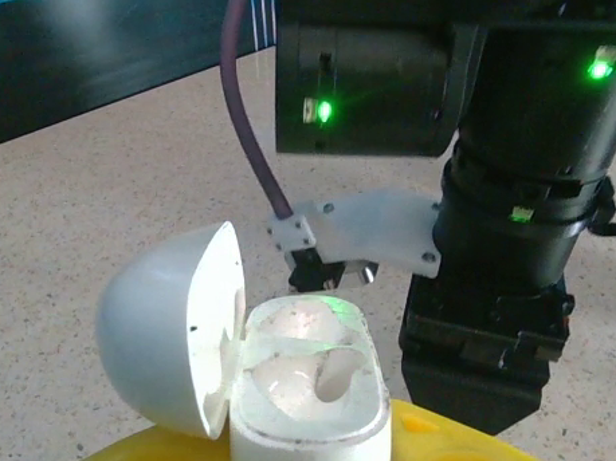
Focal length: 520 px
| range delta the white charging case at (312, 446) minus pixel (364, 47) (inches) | -4 |
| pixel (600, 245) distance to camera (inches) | 18 |
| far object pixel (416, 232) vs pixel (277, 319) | pixel (416, 232) |
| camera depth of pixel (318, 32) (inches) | 6 |
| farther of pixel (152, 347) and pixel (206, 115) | pixel (206, 115) |
